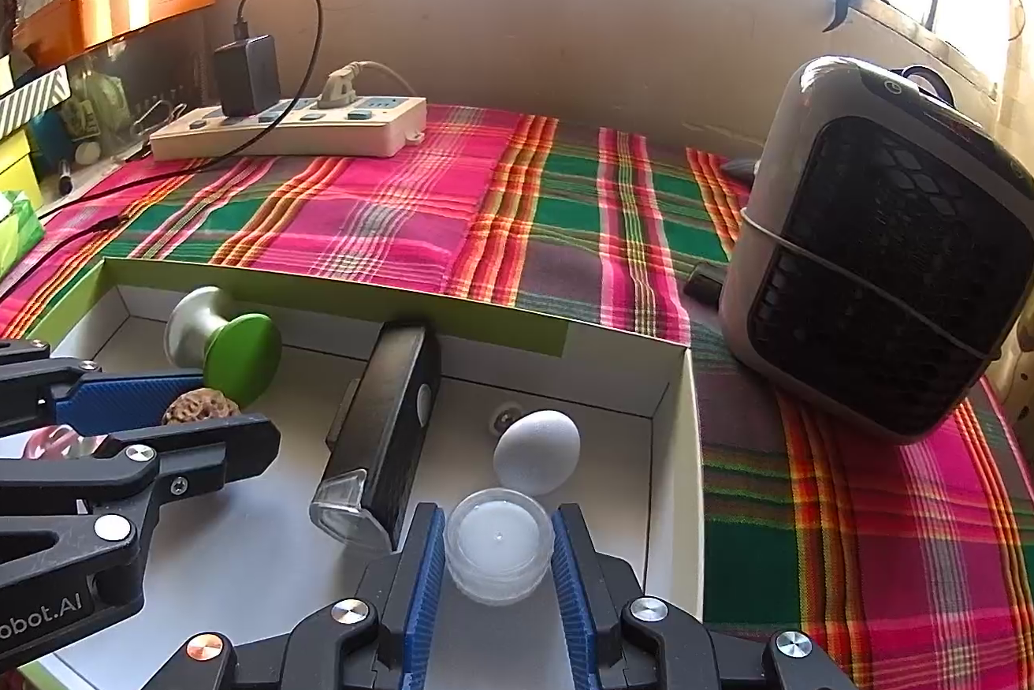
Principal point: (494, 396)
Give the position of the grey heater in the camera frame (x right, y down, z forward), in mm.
[125, -48, 112]
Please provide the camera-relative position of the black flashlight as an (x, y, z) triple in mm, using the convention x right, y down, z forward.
[-26, 12, 118]
